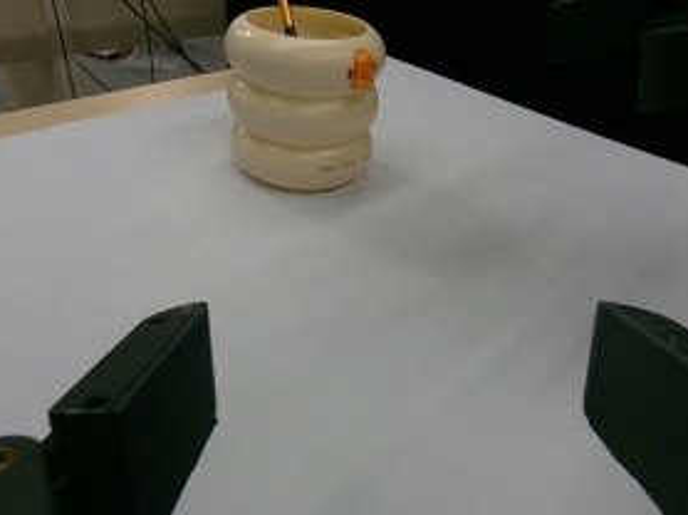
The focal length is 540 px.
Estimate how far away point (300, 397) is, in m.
0.238
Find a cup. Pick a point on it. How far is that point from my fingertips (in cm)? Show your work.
Where the fingertips would meet: at (404, 333), depth ≈ 11.4 cm
Cup: at (303, 92), depth ≈ 32.3 cm
Ahead = object depth − fingertip depth = 32.3 − 11.4 = 20.9 cm
Right of the fingertips ≈ -4.3 cm
Down from the fingertips ≈ -13.1 cm
Straight-line distance = √(ahead² + right² + down²) = √(20.9² + (-4.3)² + (-13.1)²) = 25.0 cm
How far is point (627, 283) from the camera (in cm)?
33.2
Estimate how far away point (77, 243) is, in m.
0.303
